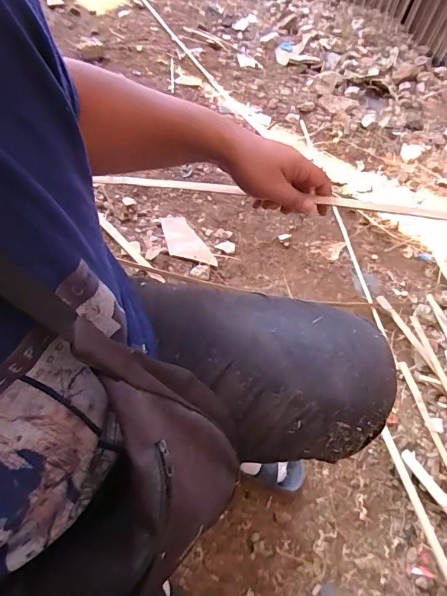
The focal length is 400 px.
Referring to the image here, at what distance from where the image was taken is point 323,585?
684 mm

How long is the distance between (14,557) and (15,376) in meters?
0.137

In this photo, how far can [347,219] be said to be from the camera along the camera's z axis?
44.82 inches

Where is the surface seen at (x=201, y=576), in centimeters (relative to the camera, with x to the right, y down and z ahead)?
(-3.6, 46.7, 67.5)

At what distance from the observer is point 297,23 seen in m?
1.559

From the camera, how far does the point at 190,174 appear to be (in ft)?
3.754

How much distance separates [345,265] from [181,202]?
18.34 inches

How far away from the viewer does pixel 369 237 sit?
3.622 feet

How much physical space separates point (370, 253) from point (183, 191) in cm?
53.4

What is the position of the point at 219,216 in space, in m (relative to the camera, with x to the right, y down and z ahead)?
(-0.012, -0.220, 1.085)

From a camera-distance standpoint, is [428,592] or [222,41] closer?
[428,592]

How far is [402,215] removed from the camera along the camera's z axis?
1142 millimetres

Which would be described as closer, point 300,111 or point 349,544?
point 349,544

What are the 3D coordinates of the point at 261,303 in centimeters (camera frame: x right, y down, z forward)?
(4.4, 0.7, 46.8)

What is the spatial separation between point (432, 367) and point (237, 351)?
2.115 feet

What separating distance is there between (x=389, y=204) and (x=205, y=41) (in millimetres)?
940

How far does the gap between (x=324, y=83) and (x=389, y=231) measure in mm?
640

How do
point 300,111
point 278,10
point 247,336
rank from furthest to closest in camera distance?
point 278,10 > point 300,111 > point 247,336

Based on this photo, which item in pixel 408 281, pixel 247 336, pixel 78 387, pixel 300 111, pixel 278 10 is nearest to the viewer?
pixel 78 387

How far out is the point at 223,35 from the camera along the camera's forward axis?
156.3cm

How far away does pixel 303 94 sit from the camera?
54.81 inches

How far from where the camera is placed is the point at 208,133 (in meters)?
0.429

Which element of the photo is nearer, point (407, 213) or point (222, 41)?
point (407, 213)
